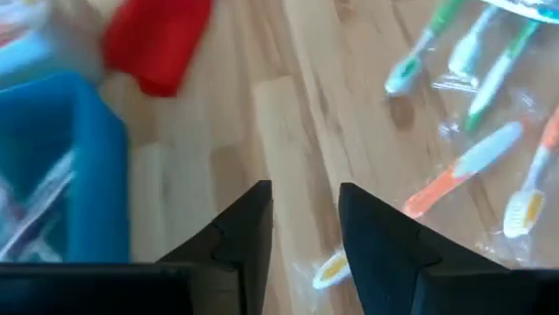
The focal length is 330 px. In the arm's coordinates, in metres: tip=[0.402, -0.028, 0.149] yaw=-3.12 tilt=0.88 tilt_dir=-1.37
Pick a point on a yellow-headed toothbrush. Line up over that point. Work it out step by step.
Yellow-headed toothbrush: pixel (331, 267)
Spot straight below the gripper: (335, 266)
Error right in the picture ≈ -0.003 m
Error up in the picture ≈ 0.000 m
Picture right, in the arm's axes = (cos(yaw), sin(yaw)) = (cos(-3.12), sin(-3.12)) = (-1.000, -0.022)
Picture up, in the arm's axes = (-sin(yaw), cos(yaw)) = (0.022, -1.000)
Move = error right × picture right + error up × picture up = -0.003 × (-1.000, -0.022) + 0.000 × (0.022, -1.000) = (0.003, 0.000) m
Goal = tip + move = (0.402, -0.028) + (0.003, 0.000) = (0.405, -0.028) m
Length of the move = √(0.003² + 0.000²) = 0.003 m
Lined up already (within 0.02 m)? 0.003 < 0.02, so yes
